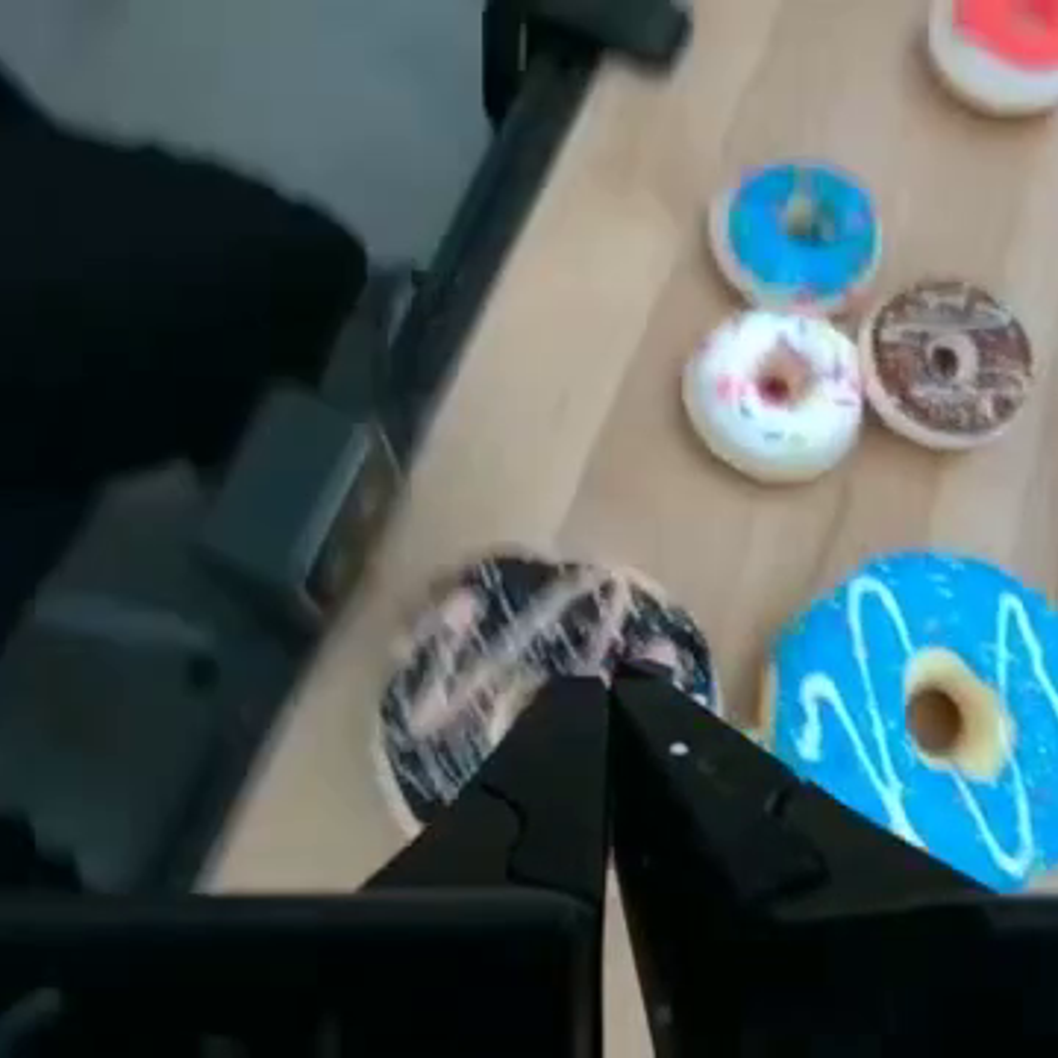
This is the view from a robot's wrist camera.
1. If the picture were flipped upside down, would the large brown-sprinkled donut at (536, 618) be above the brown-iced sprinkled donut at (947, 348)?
yes
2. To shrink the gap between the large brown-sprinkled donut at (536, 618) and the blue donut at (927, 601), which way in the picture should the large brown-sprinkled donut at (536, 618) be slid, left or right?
right
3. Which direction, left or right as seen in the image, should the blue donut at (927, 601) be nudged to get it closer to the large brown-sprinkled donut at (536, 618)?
left
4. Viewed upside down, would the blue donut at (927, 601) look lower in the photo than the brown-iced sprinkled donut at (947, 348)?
no
